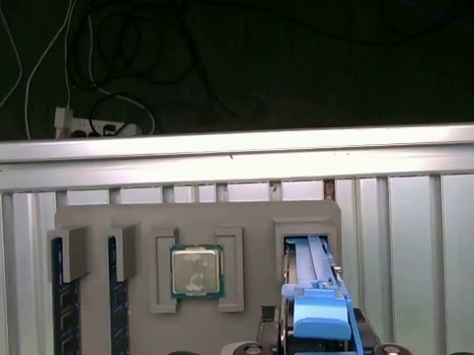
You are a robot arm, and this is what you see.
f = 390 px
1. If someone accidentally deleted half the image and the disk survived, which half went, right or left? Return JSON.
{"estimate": "left"}
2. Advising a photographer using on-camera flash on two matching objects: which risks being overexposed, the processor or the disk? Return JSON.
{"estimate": "the disk"}
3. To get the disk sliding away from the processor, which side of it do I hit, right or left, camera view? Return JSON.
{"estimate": "left"}
